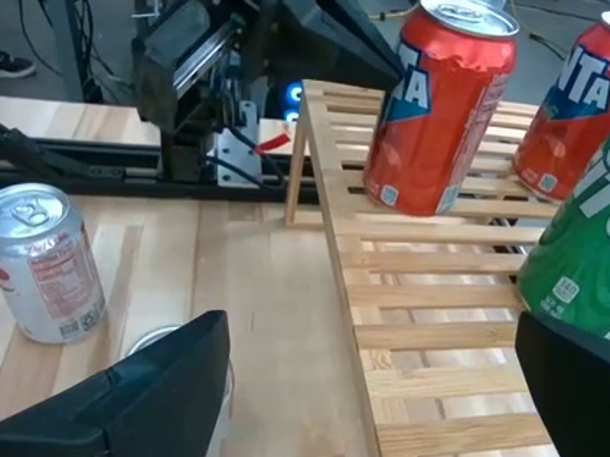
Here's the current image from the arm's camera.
How far off are the gripper fingertips from the silver can? Round it. -> 29 cm
